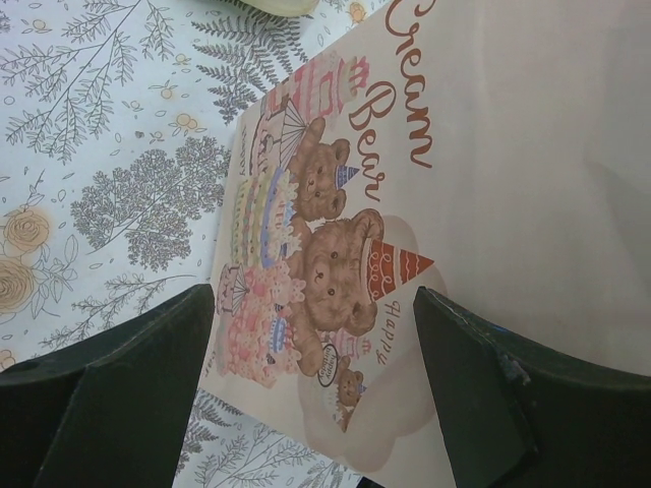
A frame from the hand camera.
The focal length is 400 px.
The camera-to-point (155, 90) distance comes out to thirty-two centimetres.
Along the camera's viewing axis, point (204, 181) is thirty-three centimetres out.
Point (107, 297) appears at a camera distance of thirty centimetres.
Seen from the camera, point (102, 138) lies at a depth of thirty centimetres.
